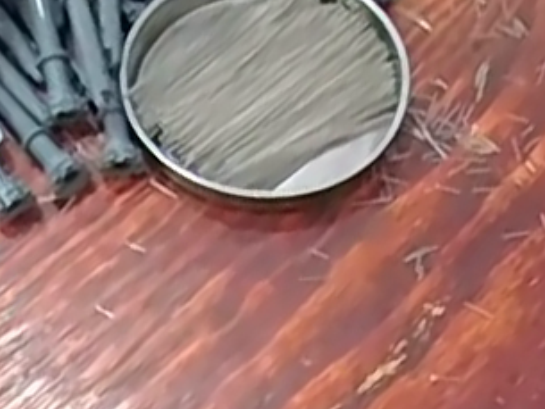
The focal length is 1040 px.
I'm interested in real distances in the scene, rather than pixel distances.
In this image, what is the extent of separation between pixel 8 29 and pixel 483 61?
23.8 cm

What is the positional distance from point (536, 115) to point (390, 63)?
0.076 metres

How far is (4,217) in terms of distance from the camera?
18.72 inches

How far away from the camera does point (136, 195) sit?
1.611 ft

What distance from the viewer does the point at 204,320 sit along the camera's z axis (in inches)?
17.91

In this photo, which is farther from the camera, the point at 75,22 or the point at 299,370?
the point at 75,22

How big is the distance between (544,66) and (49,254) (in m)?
0.262

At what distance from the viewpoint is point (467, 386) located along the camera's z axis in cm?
44.5

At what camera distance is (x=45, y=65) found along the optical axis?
19.78 inches

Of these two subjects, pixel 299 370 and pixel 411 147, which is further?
pixel 411 147

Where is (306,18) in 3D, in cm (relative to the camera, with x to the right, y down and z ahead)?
(1.7, -9.1, 52.8)

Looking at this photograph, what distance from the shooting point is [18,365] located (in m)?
0.443

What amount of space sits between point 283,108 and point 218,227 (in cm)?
6.7

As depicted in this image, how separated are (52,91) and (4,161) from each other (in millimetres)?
41

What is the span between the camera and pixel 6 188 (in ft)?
1.532

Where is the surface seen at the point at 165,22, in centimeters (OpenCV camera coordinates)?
(-5.4, -9.0, 53.1)

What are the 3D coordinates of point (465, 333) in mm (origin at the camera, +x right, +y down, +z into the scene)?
(85, 57, 458)

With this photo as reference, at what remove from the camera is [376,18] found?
1.722ft

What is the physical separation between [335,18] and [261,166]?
0.092 m

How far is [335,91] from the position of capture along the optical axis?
0.503 m
